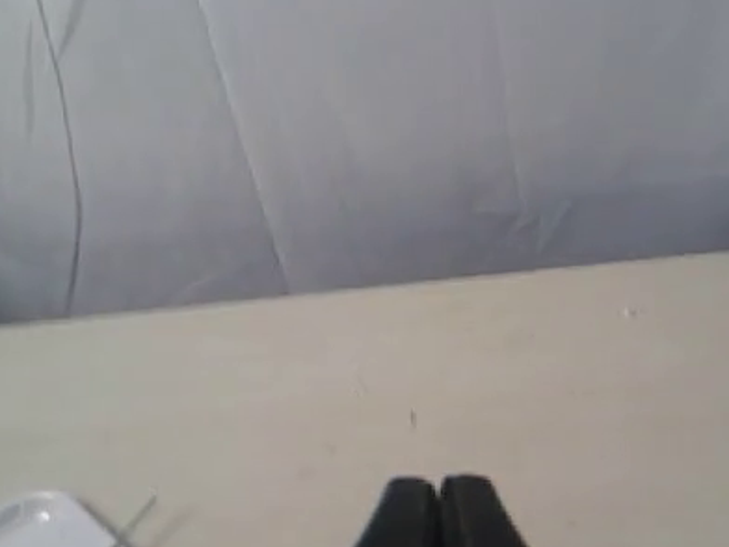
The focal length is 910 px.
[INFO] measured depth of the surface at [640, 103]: 0.763 m
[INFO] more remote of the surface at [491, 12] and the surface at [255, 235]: the surface at [255, 235]
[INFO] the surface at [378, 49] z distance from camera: 0.783 m
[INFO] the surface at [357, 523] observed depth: 0.531 m
